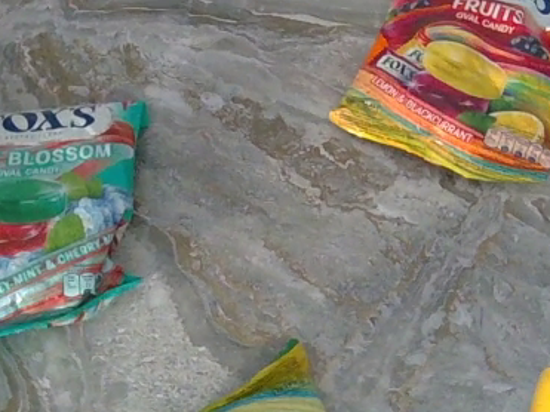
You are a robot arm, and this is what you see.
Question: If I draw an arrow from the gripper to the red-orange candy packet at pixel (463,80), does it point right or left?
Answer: Right.

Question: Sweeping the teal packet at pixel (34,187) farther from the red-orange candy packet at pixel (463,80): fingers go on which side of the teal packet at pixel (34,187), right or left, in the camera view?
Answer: Right.

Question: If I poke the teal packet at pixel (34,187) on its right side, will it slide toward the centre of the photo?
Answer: No.

